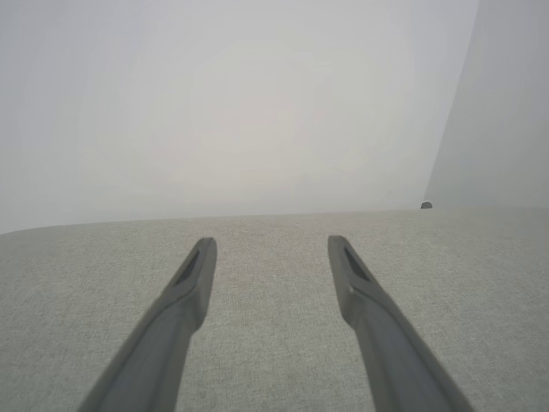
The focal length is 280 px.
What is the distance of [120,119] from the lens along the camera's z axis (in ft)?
1.683

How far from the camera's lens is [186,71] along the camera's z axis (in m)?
0.494

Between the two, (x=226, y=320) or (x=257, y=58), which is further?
(x=257, y=58)

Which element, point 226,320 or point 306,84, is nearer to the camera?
point 226,320

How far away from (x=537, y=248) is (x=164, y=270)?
1.568 ft

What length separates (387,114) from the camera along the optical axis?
60.0 centimetres

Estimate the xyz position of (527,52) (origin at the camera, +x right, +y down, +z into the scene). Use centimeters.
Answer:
(54.6, -33.1, 57.4)

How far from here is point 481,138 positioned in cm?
66.8

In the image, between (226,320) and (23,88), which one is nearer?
(226,320)

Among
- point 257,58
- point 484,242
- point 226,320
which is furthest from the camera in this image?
point 257,58

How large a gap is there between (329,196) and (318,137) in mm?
146

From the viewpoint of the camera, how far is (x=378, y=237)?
14.87 inches

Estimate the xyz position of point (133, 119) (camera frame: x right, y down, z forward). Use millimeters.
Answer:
(-261, -159, 517)

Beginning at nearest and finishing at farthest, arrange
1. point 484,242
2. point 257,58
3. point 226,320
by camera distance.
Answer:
1. point 226,320
2. point 484,242
3. point 257,58

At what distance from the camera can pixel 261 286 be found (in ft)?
0.943

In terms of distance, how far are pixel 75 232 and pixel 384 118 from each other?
0.603 m

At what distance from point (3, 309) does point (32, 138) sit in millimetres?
369

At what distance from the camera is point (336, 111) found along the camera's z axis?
0.577 metres

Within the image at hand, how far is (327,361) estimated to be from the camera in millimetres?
219

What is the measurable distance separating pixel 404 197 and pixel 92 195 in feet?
2.322

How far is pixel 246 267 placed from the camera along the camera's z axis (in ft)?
1.034

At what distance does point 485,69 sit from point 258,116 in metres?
0.513

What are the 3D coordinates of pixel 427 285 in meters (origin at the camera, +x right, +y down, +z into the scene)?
(0.158, 0.082, 0.293)
